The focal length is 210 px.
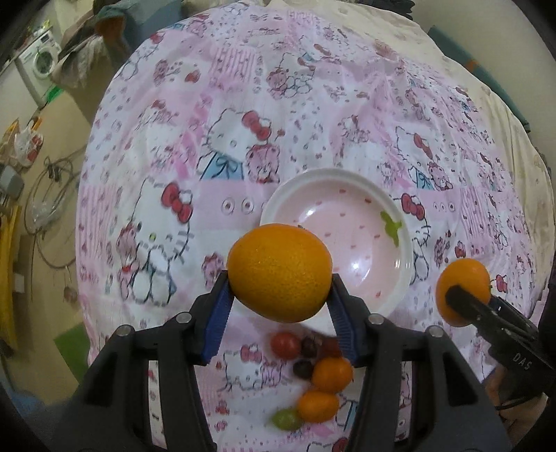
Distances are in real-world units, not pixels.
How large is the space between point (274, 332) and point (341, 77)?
47.2 centimetres

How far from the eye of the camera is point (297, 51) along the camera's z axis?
0.344 meters

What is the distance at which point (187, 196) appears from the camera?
0.226m

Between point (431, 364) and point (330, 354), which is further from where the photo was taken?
point (330, 354)

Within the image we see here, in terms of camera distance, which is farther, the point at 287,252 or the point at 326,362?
the point at 326,362

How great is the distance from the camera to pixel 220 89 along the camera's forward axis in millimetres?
300

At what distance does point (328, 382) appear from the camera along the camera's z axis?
16.7 centimetres

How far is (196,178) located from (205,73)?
0.711 ft

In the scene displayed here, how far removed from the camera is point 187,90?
0.905 ft

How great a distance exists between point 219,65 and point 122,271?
0.367 m

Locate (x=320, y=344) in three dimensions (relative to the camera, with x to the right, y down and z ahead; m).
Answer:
(0.045, 0.132, 0.204)

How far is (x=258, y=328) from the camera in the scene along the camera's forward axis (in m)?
0.204

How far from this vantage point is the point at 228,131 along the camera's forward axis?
27.0 centimetres

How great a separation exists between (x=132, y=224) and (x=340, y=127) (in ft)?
1.044

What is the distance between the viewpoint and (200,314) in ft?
0.244

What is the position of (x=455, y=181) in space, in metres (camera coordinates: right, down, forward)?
(0.332, -0.080, 0.298)

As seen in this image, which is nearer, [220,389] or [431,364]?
[431,364]

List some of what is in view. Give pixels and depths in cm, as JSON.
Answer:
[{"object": "small red tomato-like fruit", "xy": [285, 345], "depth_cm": 18.8}, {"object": "pink cartoon-cat printed cloth", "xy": [146, 194], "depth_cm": 20.3}]
